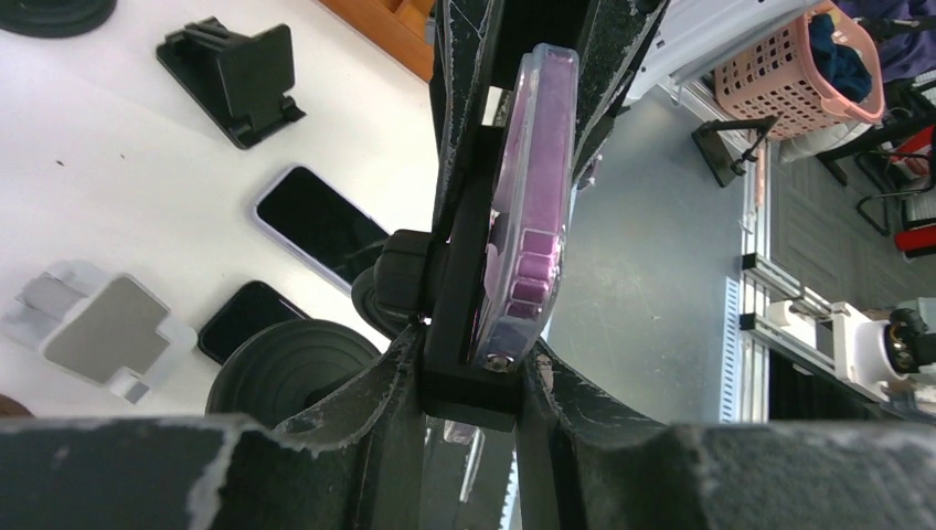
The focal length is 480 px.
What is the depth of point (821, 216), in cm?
291.0
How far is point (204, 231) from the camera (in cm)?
41.5
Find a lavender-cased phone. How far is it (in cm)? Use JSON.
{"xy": [534, 182], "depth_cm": 8.7}
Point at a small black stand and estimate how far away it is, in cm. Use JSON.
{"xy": [232, 69], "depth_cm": 37.3}
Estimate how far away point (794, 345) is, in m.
0.813
